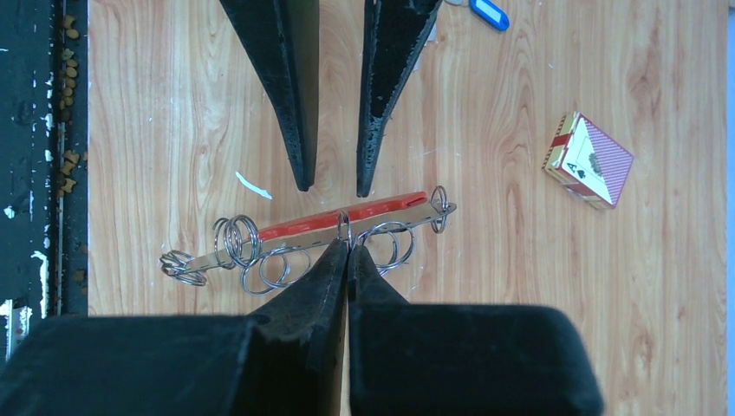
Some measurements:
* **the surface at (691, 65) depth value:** 0.460 meters
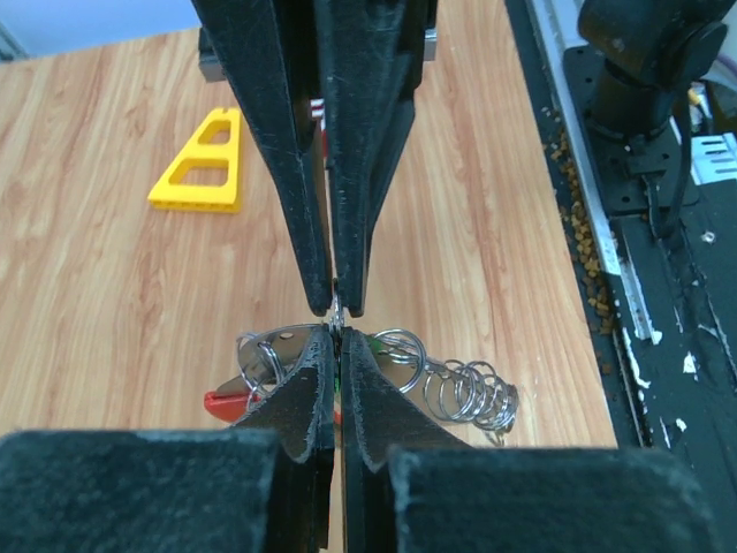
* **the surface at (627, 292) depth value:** 0.390 meters
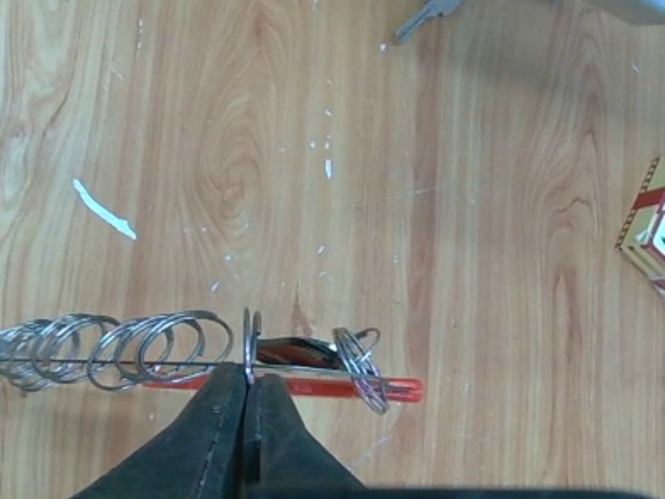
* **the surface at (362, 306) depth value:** 0.345 meters
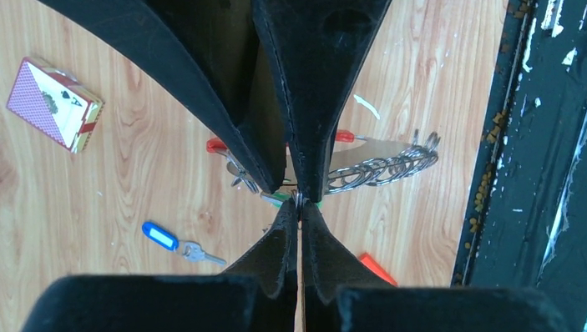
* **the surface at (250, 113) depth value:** 0.093 meters
